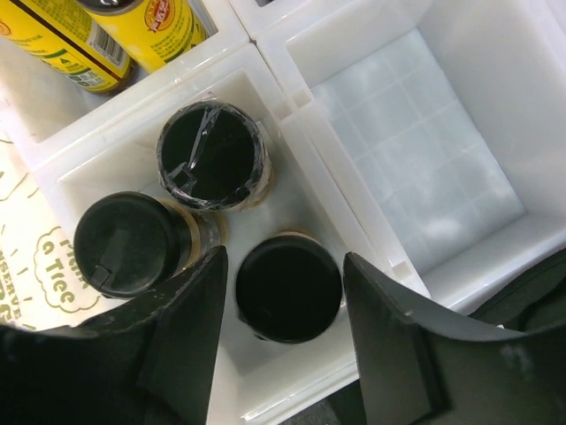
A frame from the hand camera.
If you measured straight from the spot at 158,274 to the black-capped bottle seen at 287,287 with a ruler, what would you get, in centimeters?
4.8 centimeters.
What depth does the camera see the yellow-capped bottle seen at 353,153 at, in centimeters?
Not in the image.
